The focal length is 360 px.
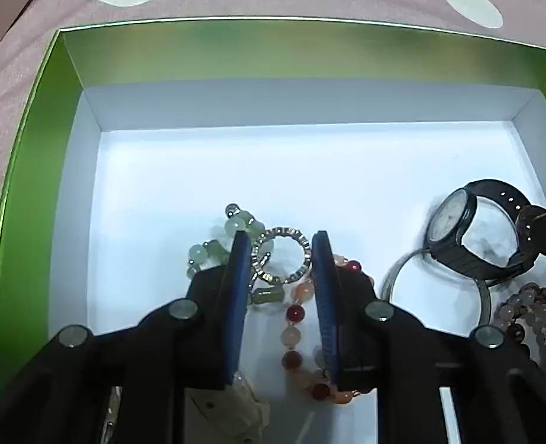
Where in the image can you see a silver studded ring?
[284,231]

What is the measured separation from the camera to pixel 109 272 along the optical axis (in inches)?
6.01

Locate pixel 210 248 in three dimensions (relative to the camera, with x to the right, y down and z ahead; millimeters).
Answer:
(-27, 12, 156)

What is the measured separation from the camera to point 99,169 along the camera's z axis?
0.552 feet

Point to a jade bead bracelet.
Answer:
(241, 227)

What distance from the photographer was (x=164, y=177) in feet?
0.564

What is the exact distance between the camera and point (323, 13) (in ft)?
0.768

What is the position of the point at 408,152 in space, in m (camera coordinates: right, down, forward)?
(0.077, -0.037, 0.194)

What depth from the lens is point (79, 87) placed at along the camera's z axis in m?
0.137

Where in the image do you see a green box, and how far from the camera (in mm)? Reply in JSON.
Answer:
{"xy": [280, 46], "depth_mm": 136}

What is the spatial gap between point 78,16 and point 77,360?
0.246 m

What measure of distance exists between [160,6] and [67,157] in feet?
0.503

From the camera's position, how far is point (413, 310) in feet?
0.534

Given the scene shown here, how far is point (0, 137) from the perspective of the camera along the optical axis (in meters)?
0.168

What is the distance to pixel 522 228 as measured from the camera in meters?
0.140

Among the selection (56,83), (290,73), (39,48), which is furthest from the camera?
(39,48)

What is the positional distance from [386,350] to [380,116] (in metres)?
0.150

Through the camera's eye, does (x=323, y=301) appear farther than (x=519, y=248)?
No

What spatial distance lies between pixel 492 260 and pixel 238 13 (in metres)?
0.230

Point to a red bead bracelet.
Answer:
[294, 315]

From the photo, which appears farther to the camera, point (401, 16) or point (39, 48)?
point (401, 16)
